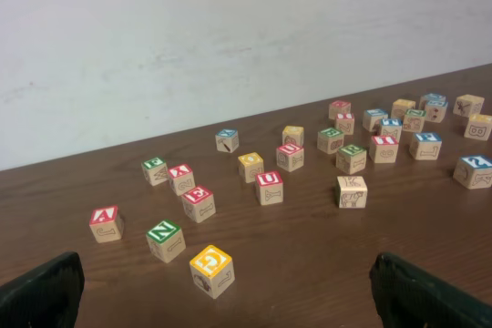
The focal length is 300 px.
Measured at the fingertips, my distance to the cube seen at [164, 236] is 23 centimeters.
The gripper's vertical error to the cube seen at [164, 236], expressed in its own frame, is 13 centimeters down.
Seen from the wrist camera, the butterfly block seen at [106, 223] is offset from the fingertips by 14 centimeters left.
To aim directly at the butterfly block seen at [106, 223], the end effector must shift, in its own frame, down.
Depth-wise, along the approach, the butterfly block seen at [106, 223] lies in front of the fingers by 21 centimeters.
